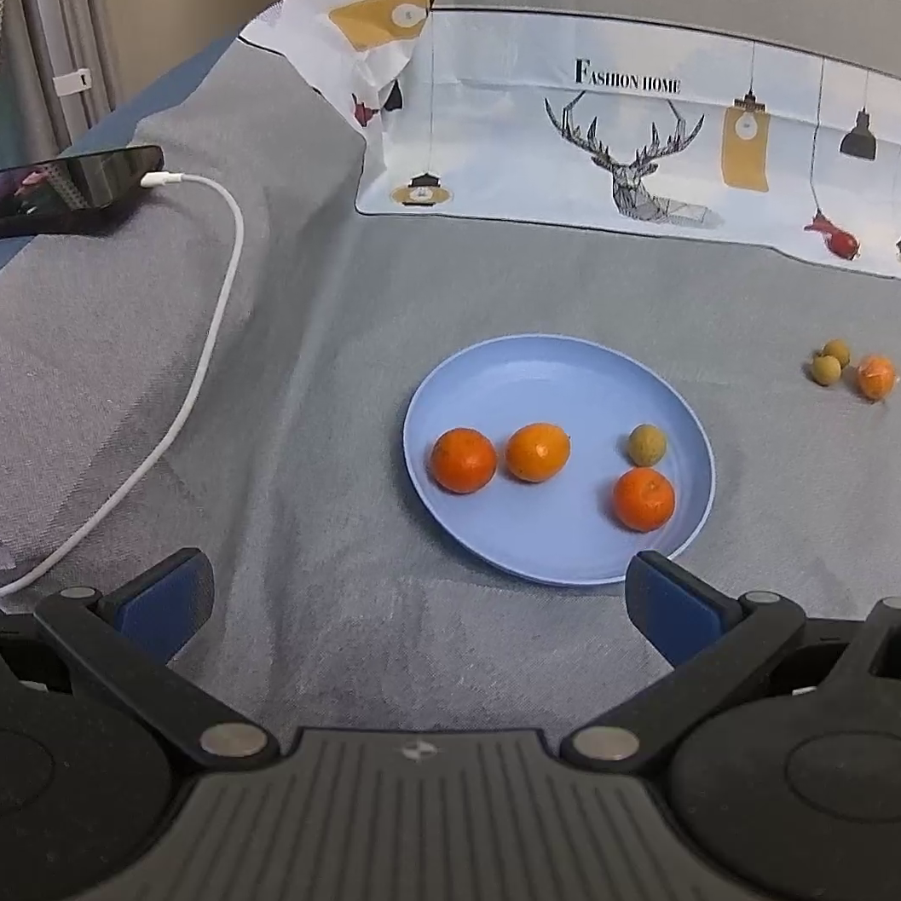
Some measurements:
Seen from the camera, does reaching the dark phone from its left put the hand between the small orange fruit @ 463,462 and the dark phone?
no
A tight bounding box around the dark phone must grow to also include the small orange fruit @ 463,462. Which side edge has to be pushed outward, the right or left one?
right
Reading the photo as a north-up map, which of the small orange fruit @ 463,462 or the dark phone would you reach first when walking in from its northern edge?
the dark phone
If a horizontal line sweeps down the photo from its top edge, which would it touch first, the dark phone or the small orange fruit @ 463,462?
the dark phone
